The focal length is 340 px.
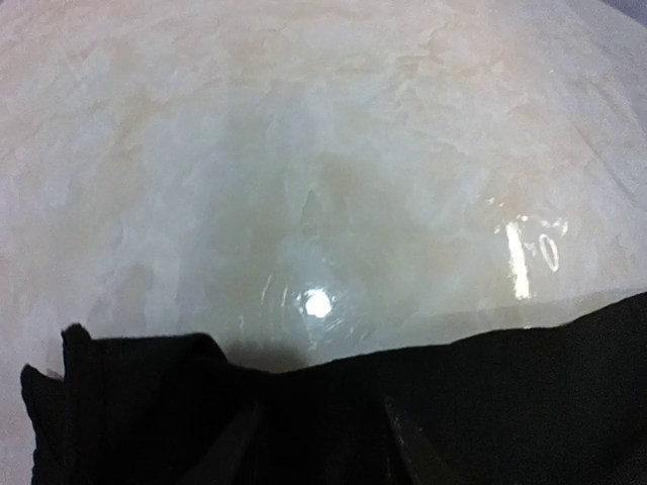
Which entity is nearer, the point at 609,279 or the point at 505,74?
the point at 609,279

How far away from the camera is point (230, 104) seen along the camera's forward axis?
0.154m

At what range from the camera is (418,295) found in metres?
0.133

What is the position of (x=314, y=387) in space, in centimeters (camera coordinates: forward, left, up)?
(9.3, 0.2, -4.3)

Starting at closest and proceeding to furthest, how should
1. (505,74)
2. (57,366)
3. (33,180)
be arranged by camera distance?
1. (57,366)
2. (33,180)
3. (505,74)

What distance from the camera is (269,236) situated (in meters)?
0.135

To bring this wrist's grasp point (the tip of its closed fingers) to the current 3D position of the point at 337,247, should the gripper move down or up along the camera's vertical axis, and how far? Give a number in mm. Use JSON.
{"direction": "up", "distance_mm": 49}

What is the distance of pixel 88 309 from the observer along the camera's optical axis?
119 millimetres

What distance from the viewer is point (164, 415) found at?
0.254ft

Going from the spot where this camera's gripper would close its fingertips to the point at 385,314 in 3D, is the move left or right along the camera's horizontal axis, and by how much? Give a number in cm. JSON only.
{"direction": "right", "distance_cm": 2.5}

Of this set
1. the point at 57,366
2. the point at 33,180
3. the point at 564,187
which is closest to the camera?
the point at 57,366

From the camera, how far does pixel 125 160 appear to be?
141mm

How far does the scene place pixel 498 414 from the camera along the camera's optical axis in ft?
0.291

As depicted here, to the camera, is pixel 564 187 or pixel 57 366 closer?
pixel 57 366

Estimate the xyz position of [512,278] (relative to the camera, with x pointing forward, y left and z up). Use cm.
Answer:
(13.8, -8.6, -1.9)

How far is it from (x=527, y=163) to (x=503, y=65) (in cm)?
7.7

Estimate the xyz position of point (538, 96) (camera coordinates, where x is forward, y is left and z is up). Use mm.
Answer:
(179, -140, 90)

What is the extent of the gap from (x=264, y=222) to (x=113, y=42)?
16.1 cm

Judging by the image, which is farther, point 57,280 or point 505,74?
point 505,74

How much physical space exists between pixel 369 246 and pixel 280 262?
0.118ft

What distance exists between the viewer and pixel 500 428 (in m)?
0.087

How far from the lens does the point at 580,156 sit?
167mm

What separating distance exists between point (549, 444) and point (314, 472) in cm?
8.0

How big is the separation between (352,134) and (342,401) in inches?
4.47

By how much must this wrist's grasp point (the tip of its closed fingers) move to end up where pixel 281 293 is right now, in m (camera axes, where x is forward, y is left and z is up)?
(0.036, 0.015, 0.031)

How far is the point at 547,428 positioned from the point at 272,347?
0.104 metres

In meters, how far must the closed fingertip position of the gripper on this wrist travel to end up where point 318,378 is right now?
0.012
